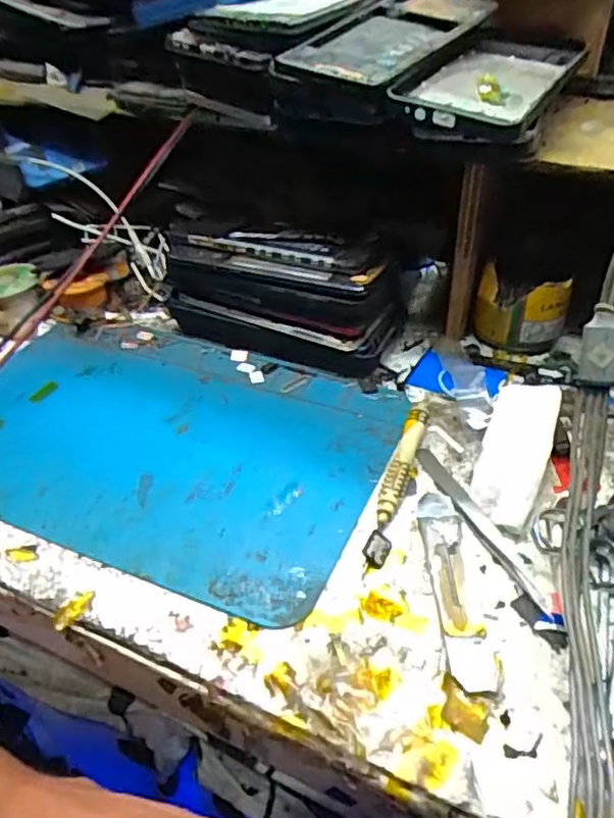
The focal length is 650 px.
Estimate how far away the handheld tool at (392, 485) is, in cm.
37.6
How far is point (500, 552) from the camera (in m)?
0.35
